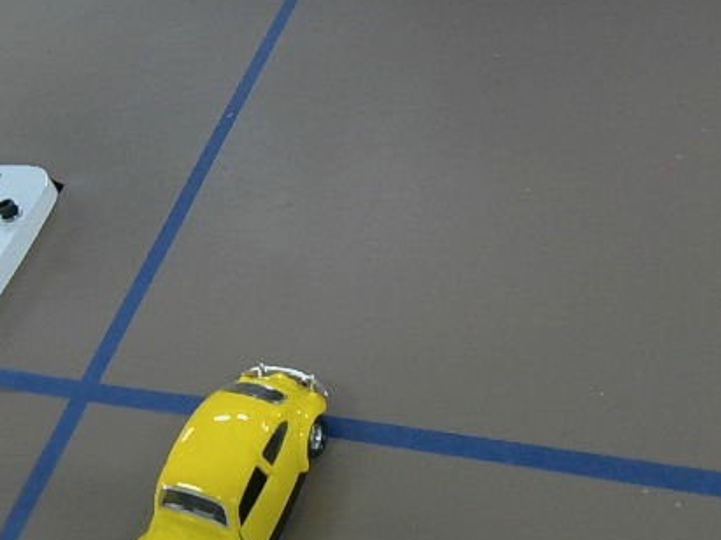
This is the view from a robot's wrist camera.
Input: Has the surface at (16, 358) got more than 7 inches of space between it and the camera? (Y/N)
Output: Y
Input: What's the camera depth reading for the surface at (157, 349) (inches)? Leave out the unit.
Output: 14.9
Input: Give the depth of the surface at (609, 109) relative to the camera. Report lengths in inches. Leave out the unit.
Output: 16.6
